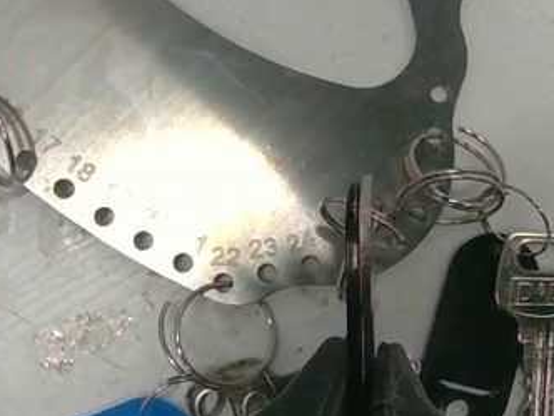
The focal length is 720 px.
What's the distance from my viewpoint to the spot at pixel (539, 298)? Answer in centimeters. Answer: ~15.7 cm
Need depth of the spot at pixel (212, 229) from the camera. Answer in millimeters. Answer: ~164 mm
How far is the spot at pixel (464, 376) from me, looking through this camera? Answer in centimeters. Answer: ~15.9 cm
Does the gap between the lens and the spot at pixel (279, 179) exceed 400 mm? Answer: Nope
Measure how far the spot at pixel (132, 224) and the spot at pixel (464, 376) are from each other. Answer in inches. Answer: ~3.2 in
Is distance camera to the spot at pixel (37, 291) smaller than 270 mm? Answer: Yep
